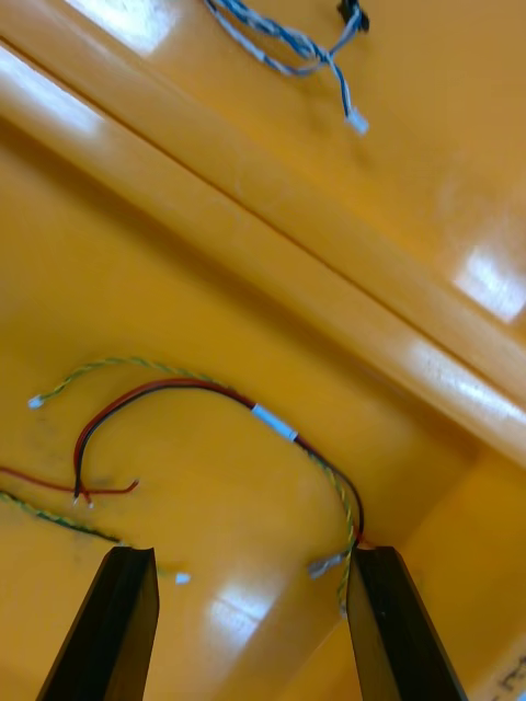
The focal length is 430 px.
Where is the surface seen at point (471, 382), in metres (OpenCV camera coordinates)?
(0.062, 0.009, 0.123)

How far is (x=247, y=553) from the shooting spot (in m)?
0.21

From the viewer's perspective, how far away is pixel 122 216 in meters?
0.17

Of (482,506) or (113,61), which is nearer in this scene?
(113,61)

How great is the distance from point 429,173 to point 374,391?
0.303ft

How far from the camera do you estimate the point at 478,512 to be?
185 mm

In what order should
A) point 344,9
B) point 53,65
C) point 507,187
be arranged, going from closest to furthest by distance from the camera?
point 53,65 < point 344,9 < point 507,187

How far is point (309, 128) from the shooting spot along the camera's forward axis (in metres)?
0.17

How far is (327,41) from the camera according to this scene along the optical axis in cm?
16.0

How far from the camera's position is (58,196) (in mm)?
170

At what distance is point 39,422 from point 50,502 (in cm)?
3.9

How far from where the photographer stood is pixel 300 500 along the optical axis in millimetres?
201

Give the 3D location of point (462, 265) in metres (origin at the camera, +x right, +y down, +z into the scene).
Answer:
(0.087, -0.035, 0.180)

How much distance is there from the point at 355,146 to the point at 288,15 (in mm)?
52

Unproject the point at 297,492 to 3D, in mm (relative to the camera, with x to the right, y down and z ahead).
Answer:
(20, 66, 200)

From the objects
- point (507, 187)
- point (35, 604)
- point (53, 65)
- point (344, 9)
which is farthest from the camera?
point (35, 604)

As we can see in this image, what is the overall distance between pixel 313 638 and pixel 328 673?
16 mm

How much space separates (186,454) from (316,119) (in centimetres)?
14.8

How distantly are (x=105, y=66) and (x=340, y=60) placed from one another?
98 millimetres

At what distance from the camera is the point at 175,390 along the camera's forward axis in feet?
0.61

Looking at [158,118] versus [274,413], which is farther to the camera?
[274,413]

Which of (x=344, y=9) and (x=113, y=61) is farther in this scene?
(x=344, y=9)

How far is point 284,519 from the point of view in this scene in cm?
20.3
